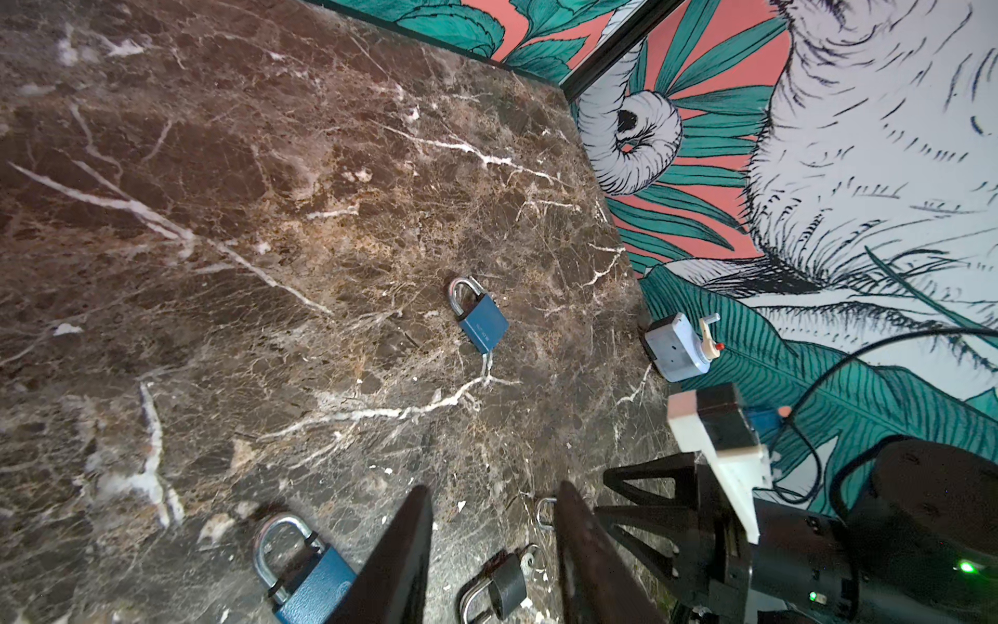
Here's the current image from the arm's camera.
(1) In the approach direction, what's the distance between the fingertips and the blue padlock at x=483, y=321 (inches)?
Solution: 9.1 in from the fingertips.
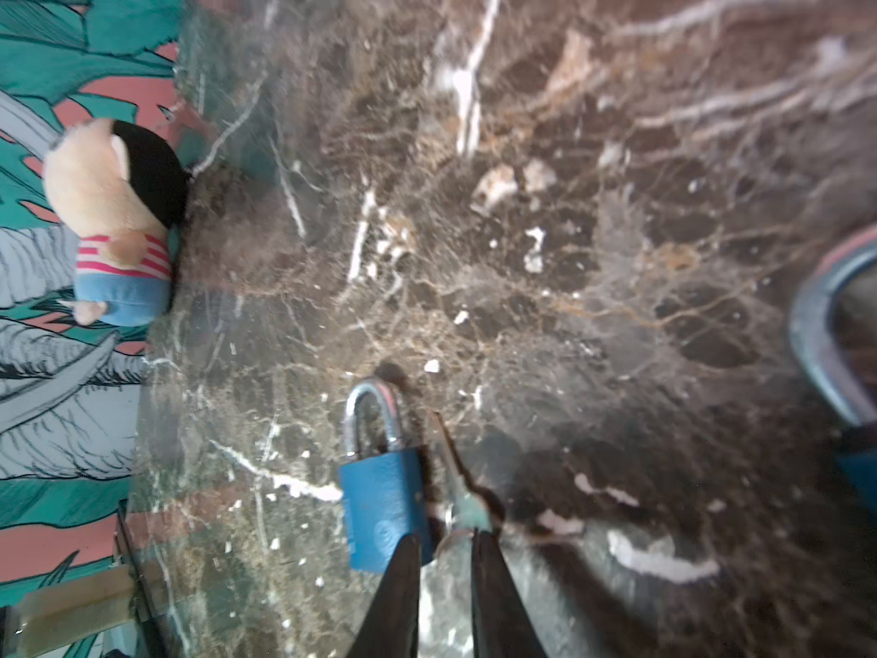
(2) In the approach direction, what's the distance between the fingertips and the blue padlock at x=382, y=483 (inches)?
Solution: 1.1 in from the fingertips.
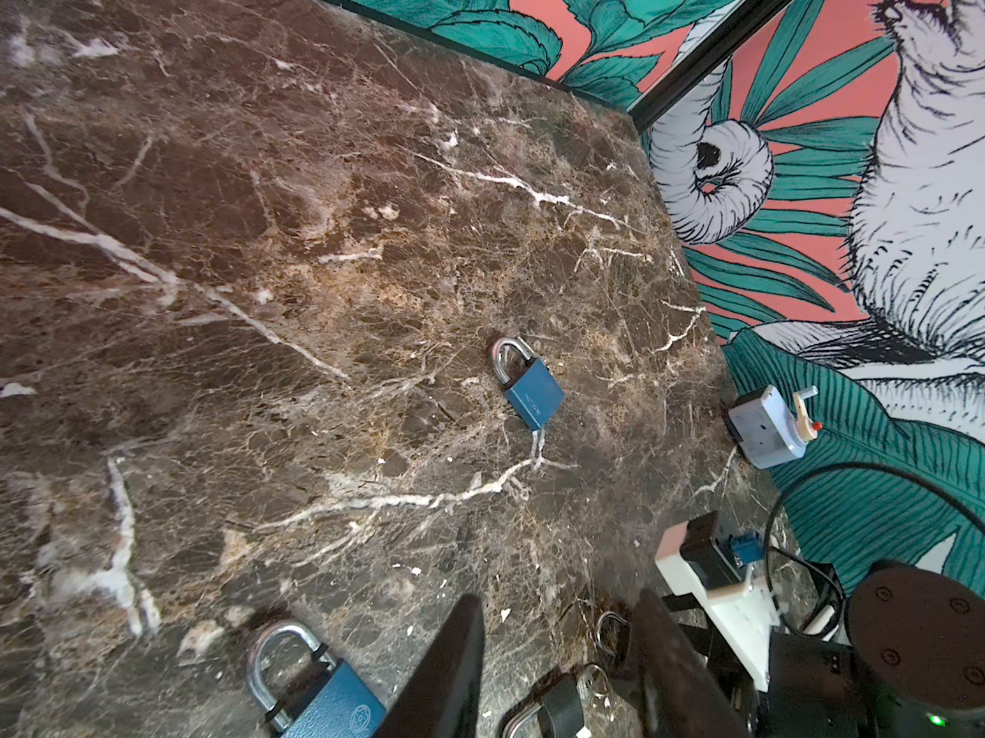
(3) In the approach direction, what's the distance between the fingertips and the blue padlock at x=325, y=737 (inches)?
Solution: 1.8 in from the fingertips.
